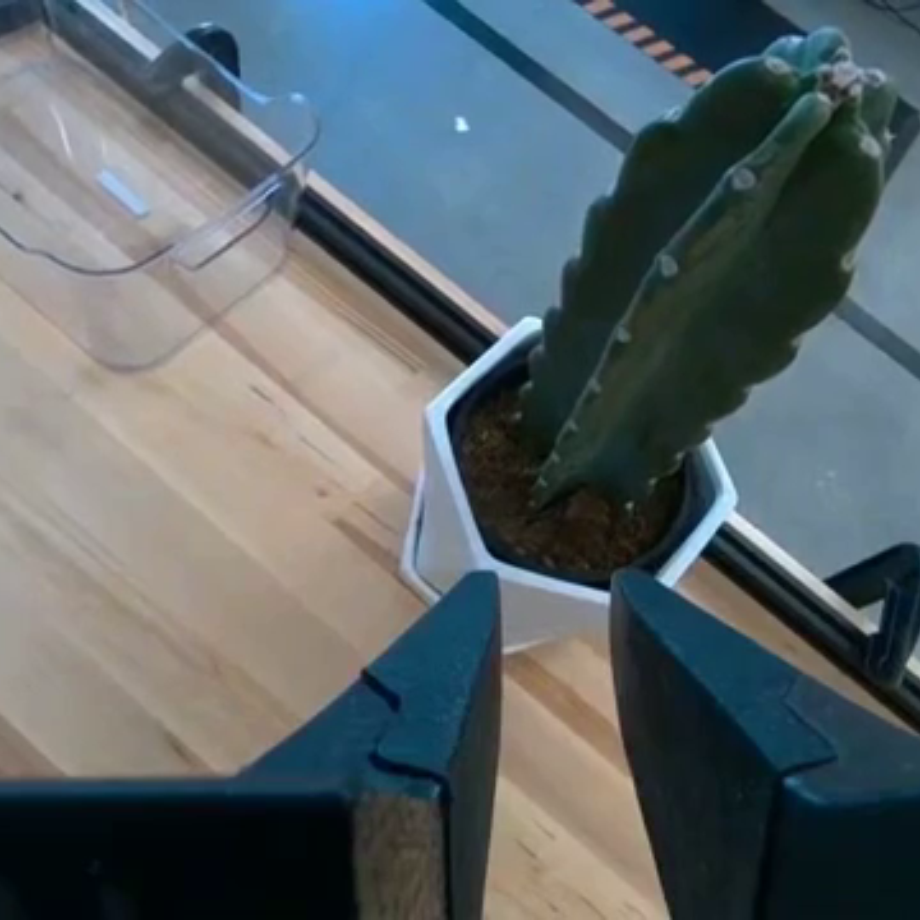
* **claw tip to the white pot at column 527, row 599 distance (mm):** 250
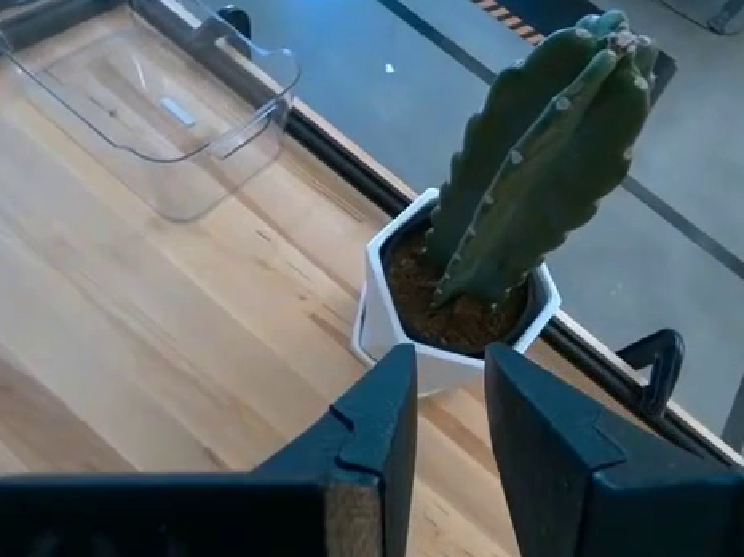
* **claw tip to the cactus distance (mm):** 135
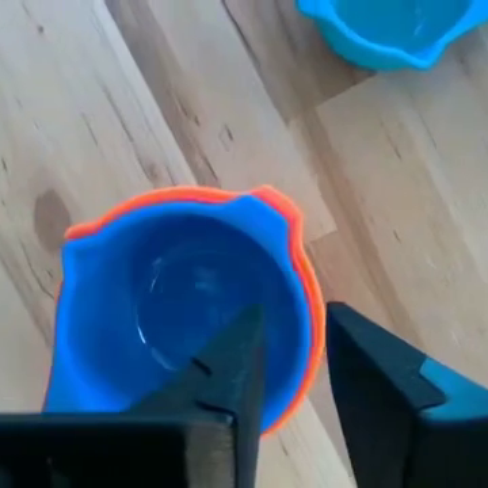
* **claw tip to the dark blue cup at column 178, row 315 distance (mm):** 75
